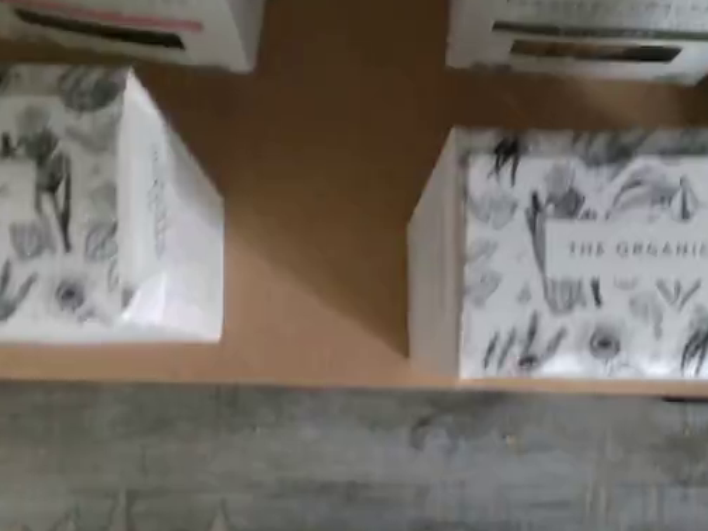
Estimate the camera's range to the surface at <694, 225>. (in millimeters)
208 millimeters
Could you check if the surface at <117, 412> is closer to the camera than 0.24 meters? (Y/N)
N
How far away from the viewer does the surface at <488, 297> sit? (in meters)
0.207 meters
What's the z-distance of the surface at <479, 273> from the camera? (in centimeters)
20.7 centimeters
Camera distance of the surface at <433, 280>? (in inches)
10.3 inches
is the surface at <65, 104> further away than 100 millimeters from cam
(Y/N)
Y
